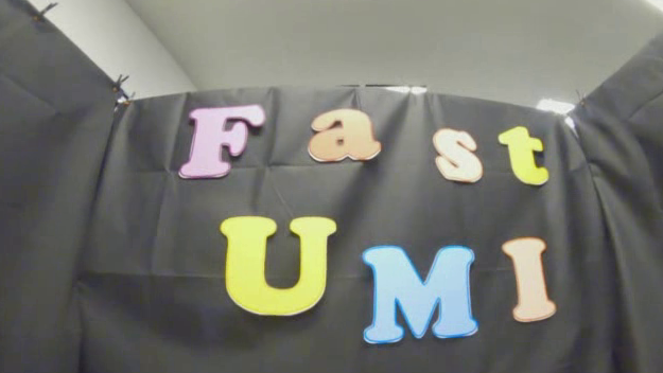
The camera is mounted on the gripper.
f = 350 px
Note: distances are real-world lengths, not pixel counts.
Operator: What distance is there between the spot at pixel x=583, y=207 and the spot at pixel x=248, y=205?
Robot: about 1015 mm
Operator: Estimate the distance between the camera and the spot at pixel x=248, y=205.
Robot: about 828 mm
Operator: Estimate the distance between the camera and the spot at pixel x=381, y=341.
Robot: about 675 mm
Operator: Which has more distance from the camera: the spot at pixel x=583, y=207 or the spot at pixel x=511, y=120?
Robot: the spot at pixel x=511, y=120
